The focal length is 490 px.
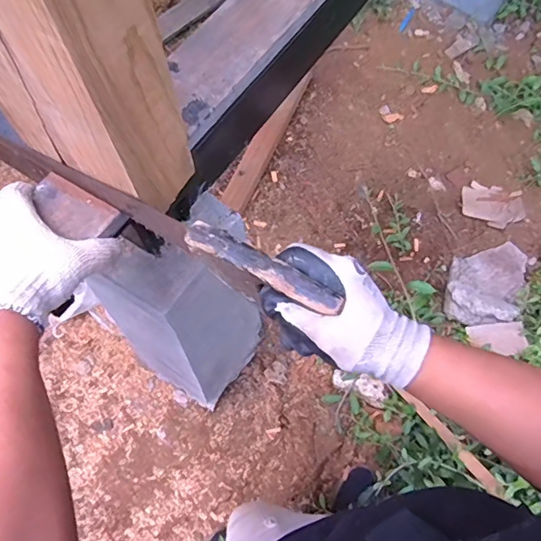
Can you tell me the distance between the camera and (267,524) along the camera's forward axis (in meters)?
0.655

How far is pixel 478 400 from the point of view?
36.3 centimetres

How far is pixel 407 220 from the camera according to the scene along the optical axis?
1.462m

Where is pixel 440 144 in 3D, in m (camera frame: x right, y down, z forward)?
(0.578, -0.425, 1.648)

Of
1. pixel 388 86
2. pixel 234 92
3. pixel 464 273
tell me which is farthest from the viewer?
pixel 388 86

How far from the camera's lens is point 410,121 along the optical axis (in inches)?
65.45

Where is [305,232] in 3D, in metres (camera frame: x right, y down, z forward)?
(0.103, -0.112, 1.424)

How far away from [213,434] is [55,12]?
1.064 meters

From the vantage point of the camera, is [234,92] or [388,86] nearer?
[234,92]

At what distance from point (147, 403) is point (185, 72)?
0.868 metres

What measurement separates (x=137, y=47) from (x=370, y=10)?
1.895 meters

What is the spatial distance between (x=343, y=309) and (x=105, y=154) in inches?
8.71

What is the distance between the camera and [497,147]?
167.5cm

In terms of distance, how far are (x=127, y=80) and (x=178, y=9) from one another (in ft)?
6.119

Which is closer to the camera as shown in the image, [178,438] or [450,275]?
[178,438]

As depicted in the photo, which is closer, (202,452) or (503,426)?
(503,426)

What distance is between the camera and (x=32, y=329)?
0.376m

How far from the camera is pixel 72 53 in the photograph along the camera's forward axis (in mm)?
282

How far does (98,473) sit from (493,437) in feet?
3.409

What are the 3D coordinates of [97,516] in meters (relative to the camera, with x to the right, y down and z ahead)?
(-0.401, 0.571, 1.128)

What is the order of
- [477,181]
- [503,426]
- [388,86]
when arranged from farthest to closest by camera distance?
[388,86] → [477,181] → [503,426]

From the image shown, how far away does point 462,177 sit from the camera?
1.580 metres

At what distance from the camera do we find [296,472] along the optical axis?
1.200 m
